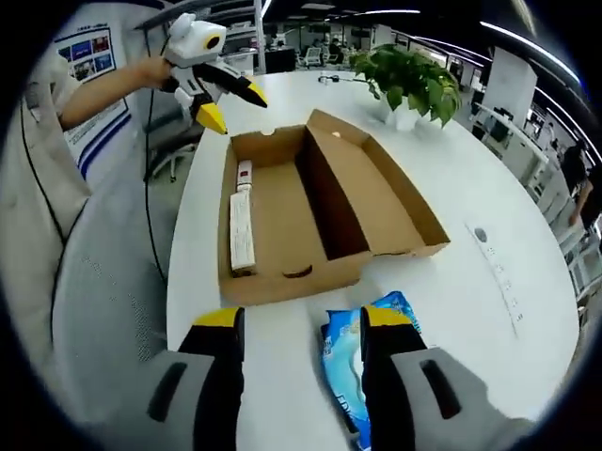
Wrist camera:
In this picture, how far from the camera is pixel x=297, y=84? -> 93.3 centimeters
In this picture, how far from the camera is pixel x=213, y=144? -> 50.2 centimeters
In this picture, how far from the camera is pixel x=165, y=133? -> 136.8 centimeters
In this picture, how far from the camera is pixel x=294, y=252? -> 28.4 centimeters
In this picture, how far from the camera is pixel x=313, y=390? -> 16.9 centimeters
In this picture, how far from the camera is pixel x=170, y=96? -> 133.0 centimeters
